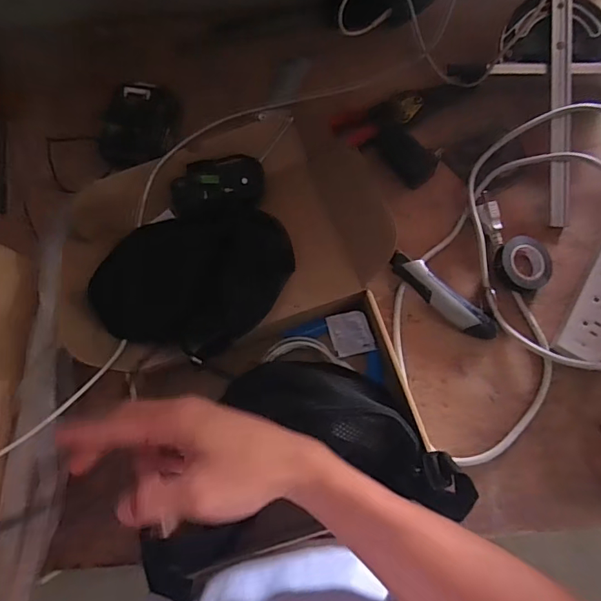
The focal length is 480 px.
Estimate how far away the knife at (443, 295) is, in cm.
56.1
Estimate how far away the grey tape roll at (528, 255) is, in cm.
56.1
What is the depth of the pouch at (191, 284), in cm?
49.8
